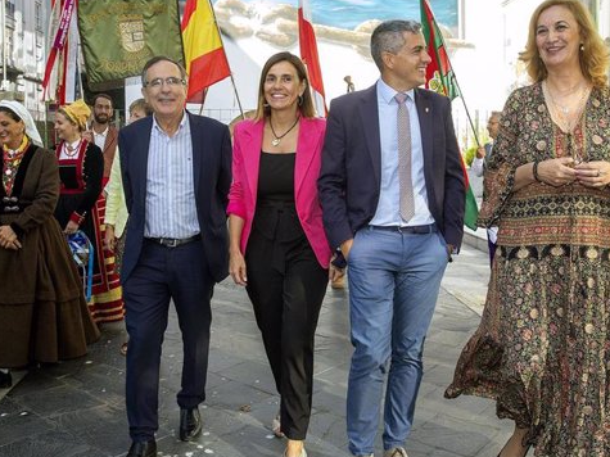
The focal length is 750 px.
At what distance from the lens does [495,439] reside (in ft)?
12.8

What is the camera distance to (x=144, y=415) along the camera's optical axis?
3.57 m

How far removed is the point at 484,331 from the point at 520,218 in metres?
0.51

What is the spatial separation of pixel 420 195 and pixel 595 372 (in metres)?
0.97

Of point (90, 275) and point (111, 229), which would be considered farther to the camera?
point (90, 275)

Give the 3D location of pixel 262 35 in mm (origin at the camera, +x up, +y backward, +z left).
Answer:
(8692, -33709, 1908)

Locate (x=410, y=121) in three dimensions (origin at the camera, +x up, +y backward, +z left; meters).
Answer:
(0.46, -3.25, -0.45)

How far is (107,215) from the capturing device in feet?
14.2

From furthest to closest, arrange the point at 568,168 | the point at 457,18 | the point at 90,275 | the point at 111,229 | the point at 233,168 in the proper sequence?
the point at 457,18, the point at 90,275, the point at 111,229, the point at 233,168, the point at 568,168

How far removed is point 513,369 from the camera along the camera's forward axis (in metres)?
3.06

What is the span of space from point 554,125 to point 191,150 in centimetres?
168

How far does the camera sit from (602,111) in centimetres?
303

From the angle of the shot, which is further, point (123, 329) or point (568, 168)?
point (123, 329)

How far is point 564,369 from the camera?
306 centimetres

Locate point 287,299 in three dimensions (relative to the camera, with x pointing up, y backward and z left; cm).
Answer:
(-32, -345, 8)

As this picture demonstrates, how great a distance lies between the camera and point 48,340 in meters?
4.72

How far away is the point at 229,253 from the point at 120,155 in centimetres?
76

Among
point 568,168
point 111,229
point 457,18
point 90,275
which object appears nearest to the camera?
point 568,168

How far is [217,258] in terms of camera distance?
370 cm

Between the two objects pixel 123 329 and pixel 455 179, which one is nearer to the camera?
pixel 455 179

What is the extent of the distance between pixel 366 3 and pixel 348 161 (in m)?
33.7

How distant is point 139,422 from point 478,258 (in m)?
7.88

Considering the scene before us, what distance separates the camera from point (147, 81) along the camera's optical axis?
365 cm
